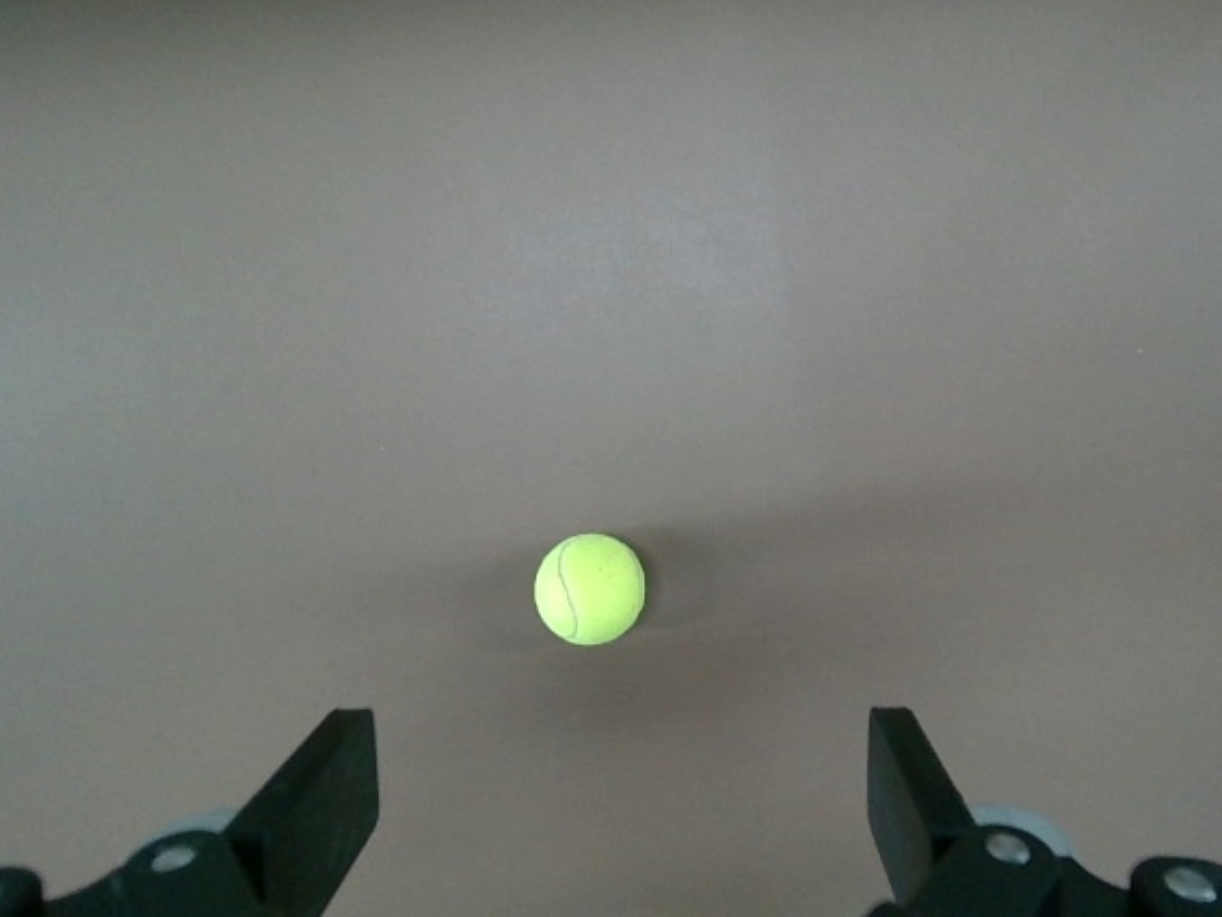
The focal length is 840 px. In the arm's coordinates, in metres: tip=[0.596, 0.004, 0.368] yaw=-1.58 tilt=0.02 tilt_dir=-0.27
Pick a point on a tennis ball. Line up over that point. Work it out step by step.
Tennis ball: pixel (591, 582)
Spot straight below the gripper: (659, 465)
Error right in the image ≈ -0.039 m
Error up in the image ≈ -0.060 m
Image right, in the arm's axes = (cos(yaw), sin(yaw)) = (cos(-1.58), sin(-1.58)) = (-0.009, -1.000)
Image up, in the arm's axes = (-sin(yaw), cos(yaw)) = (1.000, -0.009)
Move = error right × image right + error up × image up = -0.039 × (-0.009, -1.000) + (-0.060) × (1.000, -0.009) = (-0.060, 0.040) m
New position = tip + move = (0.596, 0.004) + (-0.060, 0.040) = (0.536, 0.044) m
Length of the move = √((-0.060)² + 0.040²) = 0.072 m
Lined up to begin with (within 0.02 m)? 0.072 ≥ 0.02, so no
